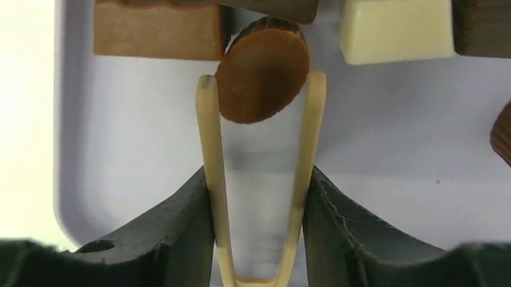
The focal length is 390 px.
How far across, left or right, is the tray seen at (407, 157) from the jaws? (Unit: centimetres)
Right by 5.8 centimetres.
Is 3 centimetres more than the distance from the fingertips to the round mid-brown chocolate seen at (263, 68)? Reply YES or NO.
NO.
